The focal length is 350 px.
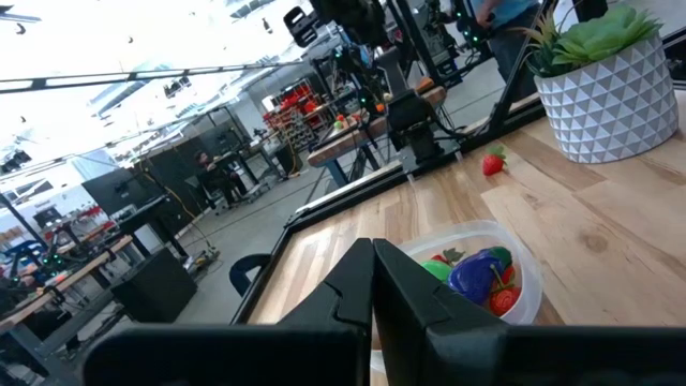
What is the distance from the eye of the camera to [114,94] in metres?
5.083

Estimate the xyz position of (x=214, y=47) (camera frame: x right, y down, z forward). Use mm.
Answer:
(-2059, -2336, 5420)

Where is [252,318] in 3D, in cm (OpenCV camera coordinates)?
(-15.7, 20.6, 58.1)

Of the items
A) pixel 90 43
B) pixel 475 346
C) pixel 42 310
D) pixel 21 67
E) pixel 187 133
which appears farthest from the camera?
pixel 187 133

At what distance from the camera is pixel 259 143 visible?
222.60 inches

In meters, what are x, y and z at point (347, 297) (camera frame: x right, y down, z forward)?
(0.000, 0.019, 0.067)

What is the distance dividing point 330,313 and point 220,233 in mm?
5486

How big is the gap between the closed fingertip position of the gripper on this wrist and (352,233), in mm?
580

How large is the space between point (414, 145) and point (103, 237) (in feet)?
14.347

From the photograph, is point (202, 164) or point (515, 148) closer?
point (515, 148)

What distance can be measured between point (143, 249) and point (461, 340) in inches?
188.22

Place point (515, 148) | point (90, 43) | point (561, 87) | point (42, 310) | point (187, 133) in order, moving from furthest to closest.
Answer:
point (187, 133) > point (90, 43) > point (42, 310) > point (515, 148) > point (561, 87)

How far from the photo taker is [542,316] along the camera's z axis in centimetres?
28.9

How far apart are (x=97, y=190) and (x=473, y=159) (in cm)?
512.5

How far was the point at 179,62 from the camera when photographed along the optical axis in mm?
5254

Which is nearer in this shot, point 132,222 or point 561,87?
point 561,87

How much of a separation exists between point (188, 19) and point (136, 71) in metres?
1.097

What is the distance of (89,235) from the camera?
385.4 cm

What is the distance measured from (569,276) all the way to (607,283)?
0.097 feet

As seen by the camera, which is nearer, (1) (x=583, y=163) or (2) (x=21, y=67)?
(1) (x=583, y=163)

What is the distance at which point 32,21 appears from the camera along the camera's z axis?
411.6cm

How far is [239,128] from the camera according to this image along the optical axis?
5664mm

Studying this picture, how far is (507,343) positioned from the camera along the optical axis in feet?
0.121

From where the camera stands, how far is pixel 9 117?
4286mm

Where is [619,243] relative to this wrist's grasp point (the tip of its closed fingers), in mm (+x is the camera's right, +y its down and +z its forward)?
(239, 24, 204)

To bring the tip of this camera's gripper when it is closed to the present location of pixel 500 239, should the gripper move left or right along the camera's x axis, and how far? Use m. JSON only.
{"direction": "right", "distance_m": 0.153}

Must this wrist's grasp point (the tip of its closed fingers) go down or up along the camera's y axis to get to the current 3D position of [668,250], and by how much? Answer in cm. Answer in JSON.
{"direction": "down", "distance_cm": 2.6}
